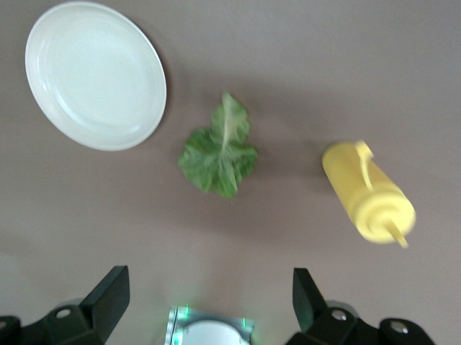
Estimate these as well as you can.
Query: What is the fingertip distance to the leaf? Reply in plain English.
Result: Roughly 0.286 metres.
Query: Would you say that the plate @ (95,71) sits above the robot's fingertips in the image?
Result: Yes.
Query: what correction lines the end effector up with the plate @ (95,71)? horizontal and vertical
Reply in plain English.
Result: 0.186 metres left and 0.180 metres up should do it.
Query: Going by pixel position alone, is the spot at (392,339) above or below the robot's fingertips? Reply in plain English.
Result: The spot at (392,339) appears below the robot's fingertips in the image.
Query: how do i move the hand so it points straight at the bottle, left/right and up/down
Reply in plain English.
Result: 0.166 metres right and 0.009 metres up, then it's aligned.
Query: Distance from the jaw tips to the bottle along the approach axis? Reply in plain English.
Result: About 0.131 metres.
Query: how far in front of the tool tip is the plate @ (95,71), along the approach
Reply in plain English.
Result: It's 0.263 metres.
